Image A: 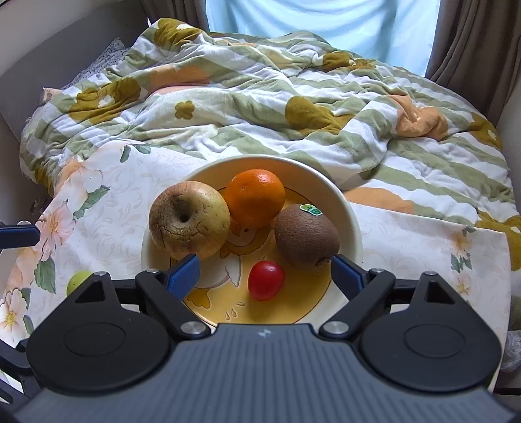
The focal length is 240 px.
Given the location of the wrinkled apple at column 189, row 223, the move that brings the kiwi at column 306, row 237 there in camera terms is 9.1cm to the left, 1.2cm up and 0.6cm back.
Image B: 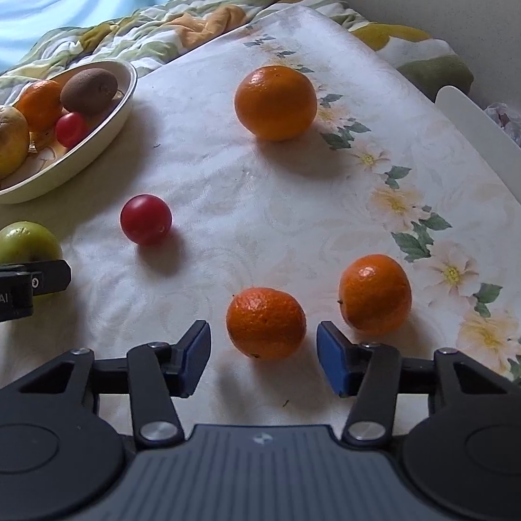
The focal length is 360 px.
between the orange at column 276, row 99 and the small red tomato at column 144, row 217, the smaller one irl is the small red tomato.
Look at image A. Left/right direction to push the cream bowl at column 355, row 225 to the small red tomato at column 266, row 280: left.
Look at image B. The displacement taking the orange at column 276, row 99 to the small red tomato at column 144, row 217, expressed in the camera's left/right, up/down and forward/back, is 7.6cm to the left, 7.7cm down and 2.0cm back.
